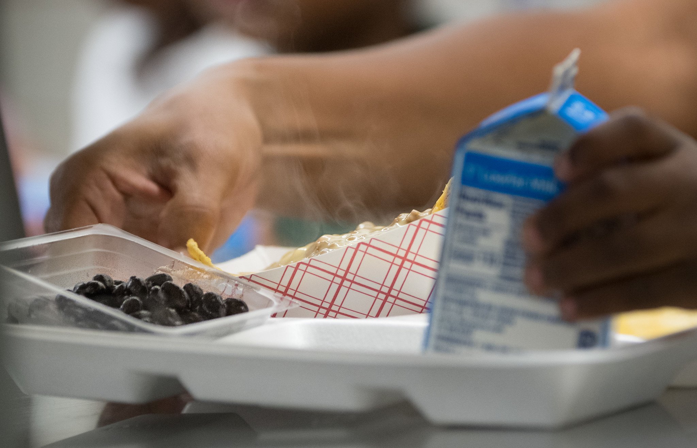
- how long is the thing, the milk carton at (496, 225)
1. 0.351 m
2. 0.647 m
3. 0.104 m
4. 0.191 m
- 3
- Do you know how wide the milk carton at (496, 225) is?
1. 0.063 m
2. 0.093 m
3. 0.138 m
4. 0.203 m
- 1
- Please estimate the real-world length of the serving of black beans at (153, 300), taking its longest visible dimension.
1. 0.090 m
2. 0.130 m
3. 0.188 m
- 1
